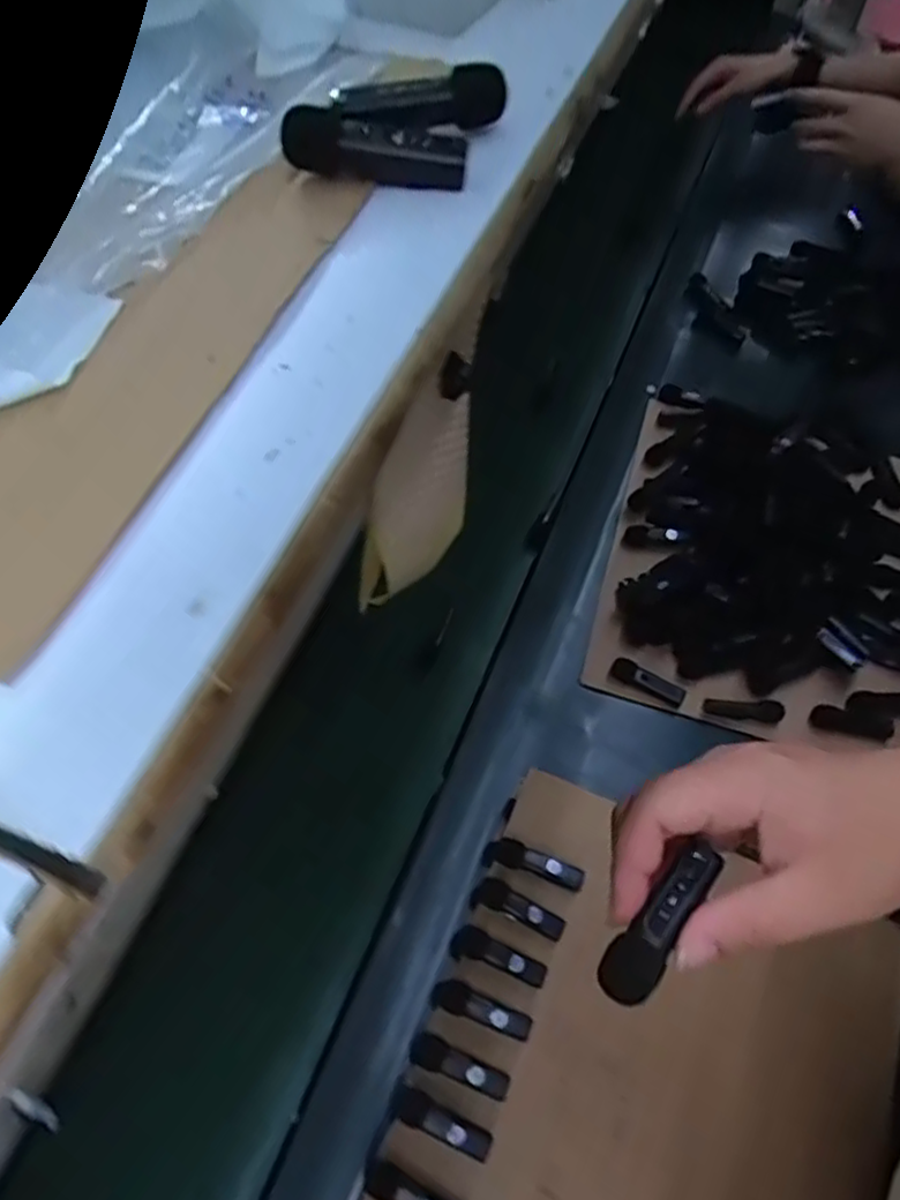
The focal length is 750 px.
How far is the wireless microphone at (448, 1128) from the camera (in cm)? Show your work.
Opposite edges: (394, 1099), (490, 1147)
Real size across the line of sight: about 6.7 cm
Size in pixels = sqrt((490 - 394)^2 + (1147 - 1099)^2) = 107 px
Depth = focal length * real size / size in pixels = 750 * 6.7 / 107 = 47.0 cm
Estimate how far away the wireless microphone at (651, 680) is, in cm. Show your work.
Opposite edges: (611, 665), (683, 700)
Real size across the line of sight: about 6.9 cm
Size in pixels = sqrt((683 - 611)^2 + (700 - 665)^2) = 80 px
Depth = focal length * real size / size in pixels = 750 * 6.9 / 80 = 64.7 cm
